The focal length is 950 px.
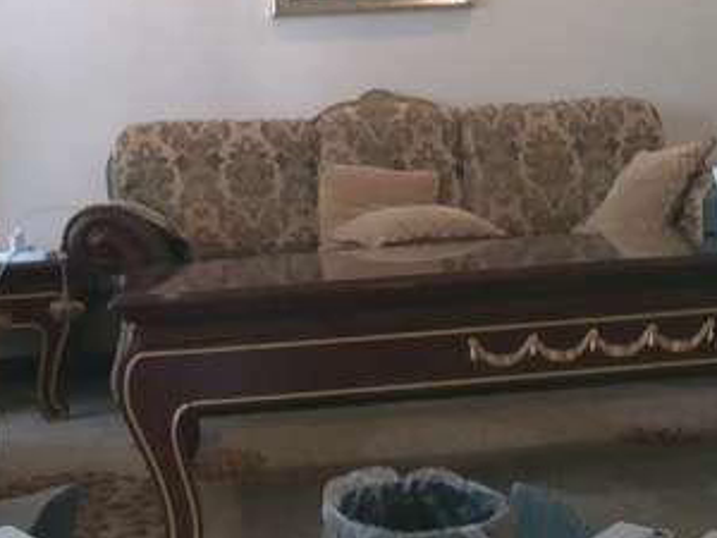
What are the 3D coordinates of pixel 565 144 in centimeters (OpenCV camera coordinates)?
(76.1, -46.1, 364.5)

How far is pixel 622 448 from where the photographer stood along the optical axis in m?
2.384

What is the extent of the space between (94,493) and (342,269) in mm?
828

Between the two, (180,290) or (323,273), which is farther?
(323,273)

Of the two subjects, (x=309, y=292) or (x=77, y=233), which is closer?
(x=309, y=292)

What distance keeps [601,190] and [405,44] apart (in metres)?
0.964

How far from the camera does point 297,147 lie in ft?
11.543

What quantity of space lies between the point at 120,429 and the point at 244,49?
1734mm

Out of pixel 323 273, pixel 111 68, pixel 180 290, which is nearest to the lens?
pixel 180 290

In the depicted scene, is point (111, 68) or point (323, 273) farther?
point (111, 68)

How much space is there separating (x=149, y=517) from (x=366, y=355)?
2.187 ft

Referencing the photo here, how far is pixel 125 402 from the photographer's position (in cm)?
160.1

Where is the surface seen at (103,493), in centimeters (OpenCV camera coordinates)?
(-59.4, 52.6, 213.9)

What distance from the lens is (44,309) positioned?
9.302 feet

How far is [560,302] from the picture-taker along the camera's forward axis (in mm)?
1732

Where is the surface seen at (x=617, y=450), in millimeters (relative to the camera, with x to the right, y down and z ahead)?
(622, 443, 2363)

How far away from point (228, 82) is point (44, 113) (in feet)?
2.427

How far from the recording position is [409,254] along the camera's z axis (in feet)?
7.169

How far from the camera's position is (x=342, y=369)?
167.3 centimetres

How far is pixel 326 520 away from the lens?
3.869 feet

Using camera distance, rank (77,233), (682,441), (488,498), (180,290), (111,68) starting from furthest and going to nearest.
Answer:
(111,68) > (77,233) > (682,441) > (180,290) > (488,498)

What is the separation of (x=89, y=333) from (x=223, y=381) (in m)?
1.887

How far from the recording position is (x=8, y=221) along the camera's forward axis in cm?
353.3
